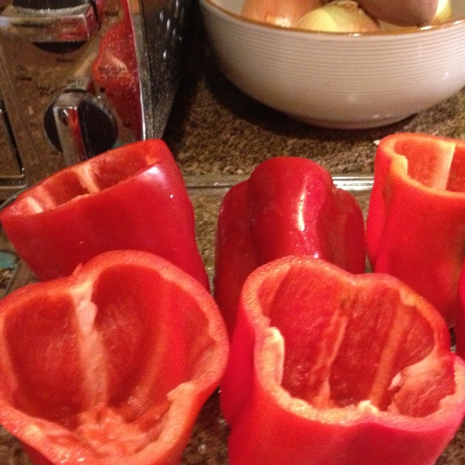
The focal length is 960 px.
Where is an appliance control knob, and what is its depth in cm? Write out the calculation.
Pixel: (79, 126)
Endpoints: (50, 105), (109, 148)
Size in the image = √((109 − 50)² + (148 − 105)²) = 73 px
Actual size ≈ 3.5 cm
Depth = focal length × actual size ÷ size in the image = 960 × 3.5 ÷ 73 = 46.0 cm
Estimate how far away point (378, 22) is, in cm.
52.2
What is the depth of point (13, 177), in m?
0.48
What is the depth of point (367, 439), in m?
0.36
